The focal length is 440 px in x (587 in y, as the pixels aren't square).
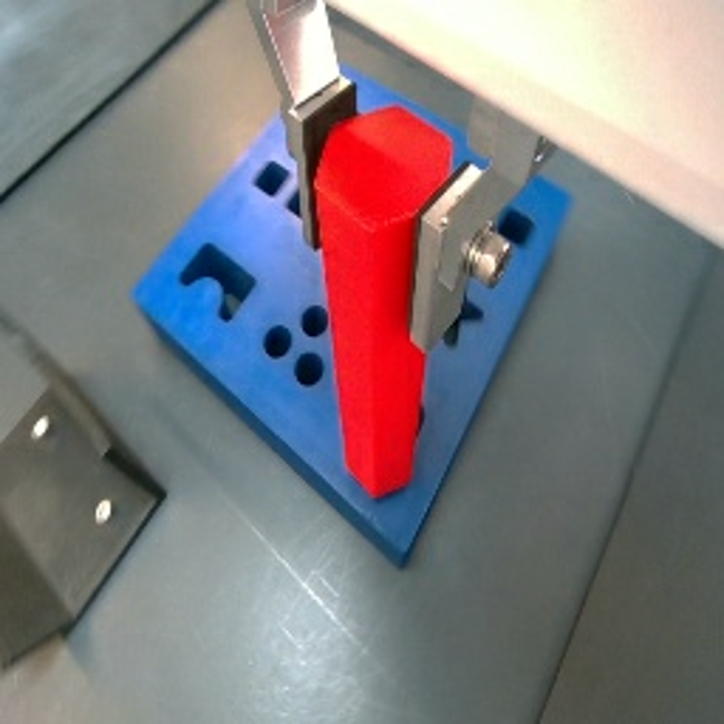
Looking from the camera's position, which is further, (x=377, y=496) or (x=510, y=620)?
(x=510, y=620)

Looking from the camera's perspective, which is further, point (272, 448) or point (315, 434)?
point (272, 448)

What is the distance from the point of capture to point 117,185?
0.416m

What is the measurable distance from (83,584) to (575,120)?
33.0 centimetres

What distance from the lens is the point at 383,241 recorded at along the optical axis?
0.371ft

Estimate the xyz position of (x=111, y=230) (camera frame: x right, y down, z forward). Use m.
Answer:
(-0.219, -0.089, 0.397)

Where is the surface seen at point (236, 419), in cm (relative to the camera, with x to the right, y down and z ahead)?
(-8.7, 3.2, 32.6)

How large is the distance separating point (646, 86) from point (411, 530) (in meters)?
0.208

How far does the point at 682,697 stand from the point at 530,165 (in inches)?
10.36

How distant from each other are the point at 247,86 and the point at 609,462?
422mm

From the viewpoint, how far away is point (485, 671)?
0.261m

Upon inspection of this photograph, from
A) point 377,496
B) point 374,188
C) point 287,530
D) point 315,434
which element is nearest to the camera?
point 374,188

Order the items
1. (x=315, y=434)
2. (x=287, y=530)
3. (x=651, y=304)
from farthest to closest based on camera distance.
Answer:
(x=651, y=304)
(x=287, y=530)
(x=315, y=434)

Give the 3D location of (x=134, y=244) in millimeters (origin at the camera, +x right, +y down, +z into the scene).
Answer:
(-195, -78, 390)

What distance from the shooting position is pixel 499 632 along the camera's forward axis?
0.879 ft

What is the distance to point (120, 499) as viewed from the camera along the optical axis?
11.93 inches

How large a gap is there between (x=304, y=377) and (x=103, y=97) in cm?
35.4

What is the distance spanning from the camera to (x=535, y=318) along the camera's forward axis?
343 millimetres

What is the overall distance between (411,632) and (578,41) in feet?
0.857

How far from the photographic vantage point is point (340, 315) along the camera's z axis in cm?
14.3

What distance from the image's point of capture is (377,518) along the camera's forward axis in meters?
0.245

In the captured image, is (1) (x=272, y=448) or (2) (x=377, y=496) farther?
(1) (x=272, y=448)

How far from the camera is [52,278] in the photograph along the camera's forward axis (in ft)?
1.248
